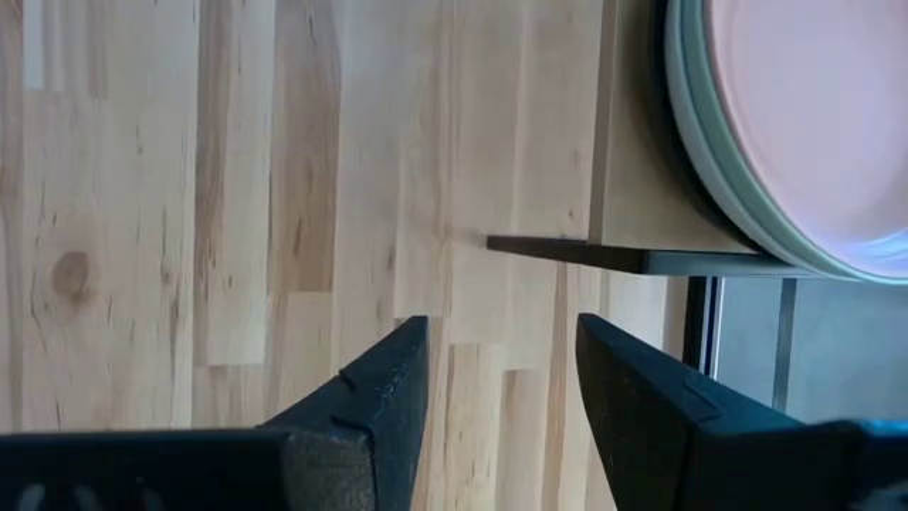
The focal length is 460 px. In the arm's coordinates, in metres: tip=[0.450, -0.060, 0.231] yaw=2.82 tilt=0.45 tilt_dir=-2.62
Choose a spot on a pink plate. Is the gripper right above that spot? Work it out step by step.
Pink plate: pixel (809, 54)
Where the gripper would land: (378, 274)
Offset right in the image: about 0.170 m
Offset up in the image: about 0.108 m
Image right, in the arm's axes = (cos(yaw), sin(yaw)) = (cos(2.82), sin(2.82)) = (-0.949, 0.316)
Image up, in the arm's axes = (-sin(yaw), cos(yaw)) = (-0.316, -0.949)
Move = offset right * image right + offset up * image up = 0.170 * (-0.949, 0.316) + 0.108 * (-0.316, -0.949) = (-0.195, -0.049) m
New position = tip + move = (0.450, -0.060) + (-0.195, -0.049) = (0.255, -0.109) m
Length of the move = sqrt((-0.195)^2 + (-0.049)^2) = 0.201 m
Lined up (within 0.02 m)? 0.201 >= 0.02, so no
